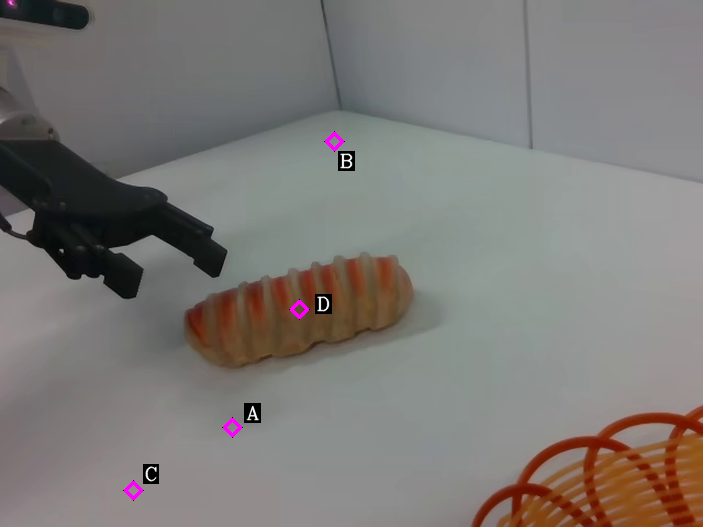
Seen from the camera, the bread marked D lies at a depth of 40.0 cm.
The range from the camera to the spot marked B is 85.7 cm.
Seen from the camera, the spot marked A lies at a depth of 36.3 cm.
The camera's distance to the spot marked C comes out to 33.3 cm.
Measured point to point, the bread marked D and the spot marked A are 7.9 cm apart.
